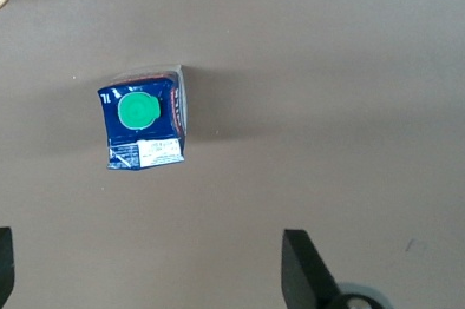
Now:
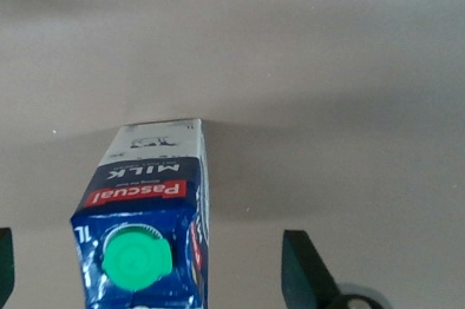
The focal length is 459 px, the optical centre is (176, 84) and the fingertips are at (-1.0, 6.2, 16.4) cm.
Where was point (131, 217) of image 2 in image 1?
[135, 90]
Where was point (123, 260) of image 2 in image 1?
[130, 109]
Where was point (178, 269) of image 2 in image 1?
[164, 116]
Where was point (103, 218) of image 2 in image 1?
[117, 90]
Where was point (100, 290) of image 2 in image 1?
[117, 131]
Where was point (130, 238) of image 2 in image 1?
[134, 97]
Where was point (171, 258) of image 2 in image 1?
[159, 109]
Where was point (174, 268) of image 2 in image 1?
[161, 115]
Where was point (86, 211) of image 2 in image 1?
[107, 87]
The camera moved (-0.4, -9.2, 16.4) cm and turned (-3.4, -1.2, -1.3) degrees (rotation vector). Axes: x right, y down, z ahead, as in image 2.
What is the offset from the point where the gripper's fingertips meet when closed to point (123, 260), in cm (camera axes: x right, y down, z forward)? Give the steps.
In image 1: (130, 109)
Lens distortion: small
Corrected for the turn = (130, 109) rotated by (3.4, 1.2, 1.3) degrees = (140, 81)
Disparity in y = 81 - 260 = -179 px
Pixels from centre = 81 - 84 = -3 px
Depth = (focal length * move down - pixels from centre * move ahead) / disparity = (459 * (-9.2) - (-3) * 16.4) / (-179) = (-4222.8 - (-49.2)) / (-179) = -4173.6 / (-179) = 23.3 cm
Right of the camera = (x - centre x) * depth / focal length = (123 - 176) * 23.3 / 459 = -2.7 cm
Down from the camera = (y - centre y) * depth / focal length = (260 - 84) * 23.3 / 459 = 8.9 cm
Offset = (right, down, depth) - fingertips = (-2.7, 8.9, 23.3) - (-1.0, 6.2, 16.4) = (-1.7, 2.7, 6.9) cm
Between the fingers? no
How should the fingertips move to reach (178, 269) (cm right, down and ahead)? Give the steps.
In image 1: (164, 116)
Lens distortion: small
Corrected for the turn = (164, 116) rotated by (3.4, 1.2, 1.3) degrees = (173, 89)
Disparity in y = 89 - 269 = -180 px
Pixels from centre = 89 - 84 = 5 px
Depth = (focal length * move down - pixels from centre * move ahead) / disparity = (459 * (-9.2) - 5 * 16.4) / (-180) = (-4222.8 - 82) / (-180) = -4304.8 / (-180) = 23.9 cm
Right of the camera = (x - centre x) * depth / focal length = (178 - 176) * 23.9 / 459 = 0.1 cm
Down from the camera = (y - centre y) * depth / focal length = (269 - 84) * 23.9 / 459 = 9.6 cm
Offset = (right, down, depth) - fingertips = (0.1, 9.6, 23.9) - (-1.0, 6.2, 16.4) = (1.1, 3.4, 7.5) cm
Between the fingers? no
